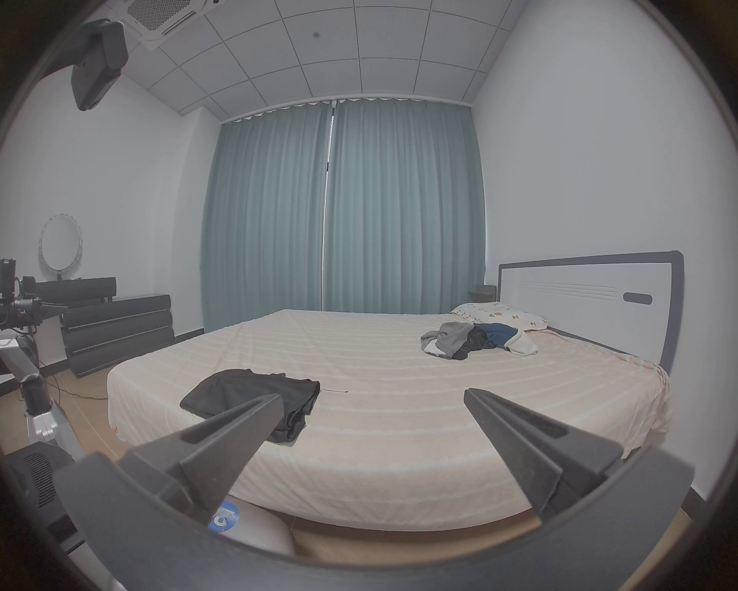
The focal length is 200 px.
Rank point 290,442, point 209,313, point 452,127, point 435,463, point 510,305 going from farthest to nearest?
point 209,313, point 452,127, point 510,305, point 290,442, point 435,463

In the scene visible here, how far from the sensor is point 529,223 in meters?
1.193

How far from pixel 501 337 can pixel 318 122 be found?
8.793 ft

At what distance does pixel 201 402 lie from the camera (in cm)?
34.3

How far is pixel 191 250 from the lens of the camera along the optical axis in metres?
1.841

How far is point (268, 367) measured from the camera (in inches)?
23.62

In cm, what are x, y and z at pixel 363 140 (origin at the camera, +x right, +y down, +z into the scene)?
(-5.4, -167.6, 182.2)

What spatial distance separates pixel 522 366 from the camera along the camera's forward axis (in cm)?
58.5

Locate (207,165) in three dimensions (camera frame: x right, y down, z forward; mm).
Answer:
(-2058, -1670, 1817)

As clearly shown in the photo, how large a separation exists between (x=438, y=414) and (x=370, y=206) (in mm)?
1888

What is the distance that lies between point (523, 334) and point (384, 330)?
718 mm

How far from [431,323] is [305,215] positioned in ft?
5.233

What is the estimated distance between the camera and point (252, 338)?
87.2cm

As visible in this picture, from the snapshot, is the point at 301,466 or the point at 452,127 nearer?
the point at 301,466

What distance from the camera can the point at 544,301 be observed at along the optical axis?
3.447 feet

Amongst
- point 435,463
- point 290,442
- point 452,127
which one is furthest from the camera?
point 452,127

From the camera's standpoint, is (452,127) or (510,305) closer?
(510,305)

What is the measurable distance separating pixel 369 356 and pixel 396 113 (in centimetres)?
255.4

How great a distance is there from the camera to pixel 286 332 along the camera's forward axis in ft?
3.327

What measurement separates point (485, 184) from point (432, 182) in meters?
0.588

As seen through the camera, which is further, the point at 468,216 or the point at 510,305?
the point at 468,216

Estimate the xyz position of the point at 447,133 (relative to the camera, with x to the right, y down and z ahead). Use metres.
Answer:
(0.897, -1.829, 1.767)

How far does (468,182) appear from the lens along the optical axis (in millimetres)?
1811
